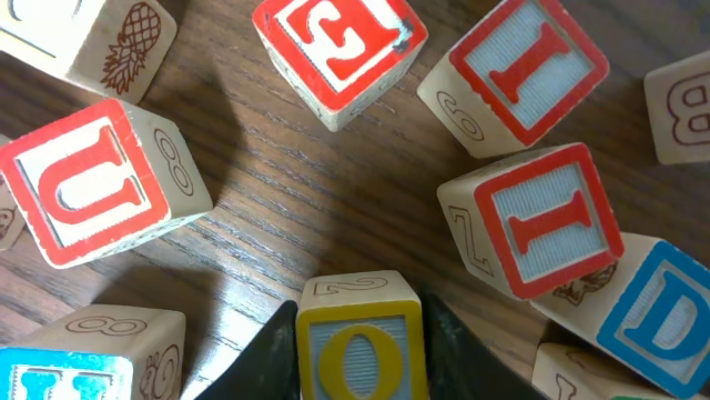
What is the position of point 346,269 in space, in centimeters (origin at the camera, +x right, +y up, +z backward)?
(-0.2, -2.2, -11.3)

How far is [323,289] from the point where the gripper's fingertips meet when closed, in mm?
13

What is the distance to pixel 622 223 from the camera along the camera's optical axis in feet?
0.384

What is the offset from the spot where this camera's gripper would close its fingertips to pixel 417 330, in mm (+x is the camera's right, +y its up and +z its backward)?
(16, 4, 11)

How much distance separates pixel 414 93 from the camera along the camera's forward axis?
11.3 centimetres

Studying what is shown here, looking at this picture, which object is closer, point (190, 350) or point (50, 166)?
point (50, 166)

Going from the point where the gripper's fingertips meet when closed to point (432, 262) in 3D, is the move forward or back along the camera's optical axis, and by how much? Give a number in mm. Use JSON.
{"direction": "forward", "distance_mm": 20}

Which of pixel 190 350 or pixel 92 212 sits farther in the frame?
pixel 190 350

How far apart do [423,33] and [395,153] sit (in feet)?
0.127

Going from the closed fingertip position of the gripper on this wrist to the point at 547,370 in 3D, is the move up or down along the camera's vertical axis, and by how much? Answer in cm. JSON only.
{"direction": "down", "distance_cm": 1.8}

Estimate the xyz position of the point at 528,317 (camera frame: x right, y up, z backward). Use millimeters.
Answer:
(58, -39, -116)

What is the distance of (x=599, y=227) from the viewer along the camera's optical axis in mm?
85

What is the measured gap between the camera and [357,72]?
8.2 cm

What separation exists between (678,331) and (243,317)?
11.6 cm

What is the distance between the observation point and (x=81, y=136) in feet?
0.260

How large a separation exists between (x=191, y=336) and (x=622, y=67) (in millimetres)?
162

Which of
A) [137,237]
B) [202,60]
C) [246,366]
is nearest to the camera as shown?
[246,366]

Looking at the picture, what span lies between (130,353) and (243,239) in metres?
0.041

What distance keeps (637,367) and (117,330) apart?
0.429ft

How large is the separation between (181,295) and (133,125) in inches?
2.18

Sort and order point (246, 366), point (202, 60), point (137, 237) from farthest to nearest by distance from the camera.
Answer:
1. point (202, 60)
2. point (137, 237)
3. point (246, 366)

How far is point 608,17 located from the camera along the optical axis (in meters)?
0.115

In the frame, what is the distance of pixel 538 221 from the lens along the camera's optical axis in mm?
84

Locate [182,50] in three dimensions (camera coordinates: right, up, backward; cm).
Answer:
(-5.2, 4.5, -10.9)

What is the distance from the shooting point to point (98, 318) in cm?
10.0

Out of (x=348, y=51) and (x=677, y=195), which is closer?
(x=348, y=51)

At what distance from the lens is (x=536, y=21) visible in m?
0.084
